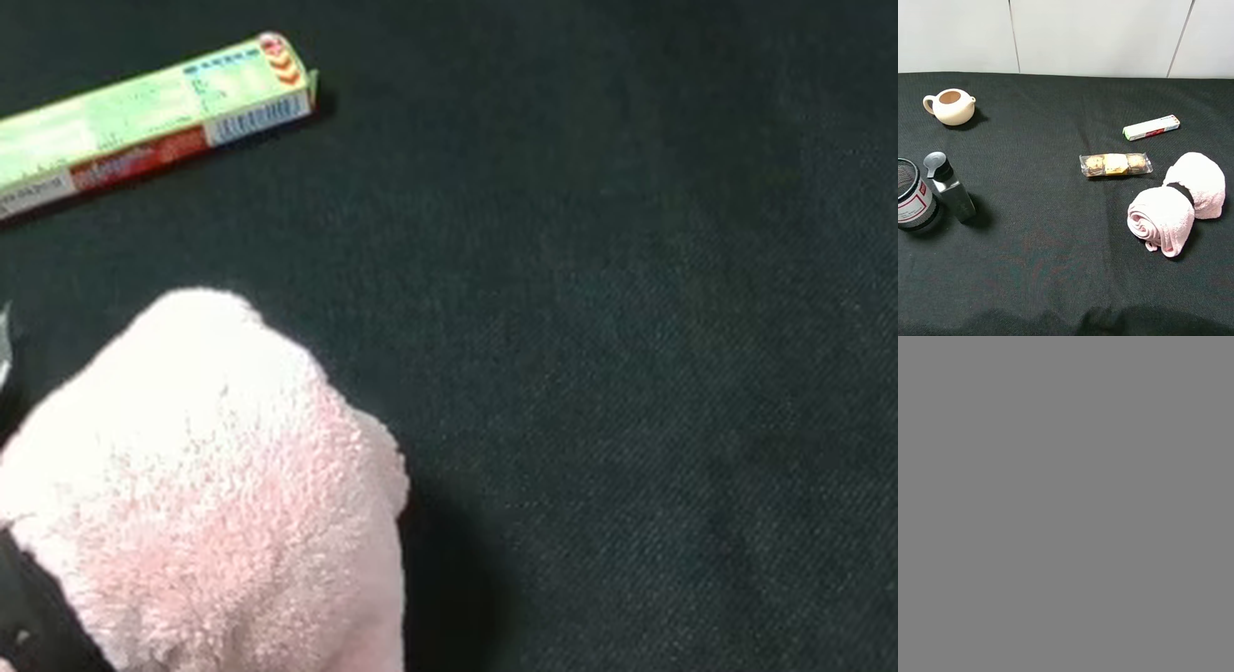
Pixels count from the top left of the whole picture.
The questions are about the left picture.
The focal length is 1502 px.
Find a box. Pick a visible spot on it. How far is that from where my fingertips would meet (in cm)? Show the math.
Where the fingertips would meet: at (494, 548), depth: about 12.0 cm
Box: at (116, 133), depth: about 51.4 cm
Forward = object depth - fingertip depth = 51.4 - 12.0 = 39.4 cm
Right of the fingertips: about -11.4 cm
Down from the fingertips: about -4.0 cm
Total distance = sqrt(forward^2 + right^2 + down^2) = sqrt(39.4^2 + (-11.4)^2 + (-4.0)^2) = 41.2 cm
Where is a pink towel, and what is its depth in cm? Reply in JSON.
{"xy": [204, 538], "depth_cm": 34.8}
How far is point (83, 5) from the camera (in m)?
0.588
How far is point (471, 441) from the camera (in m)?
0.442
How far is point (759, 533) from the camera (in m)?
0.416
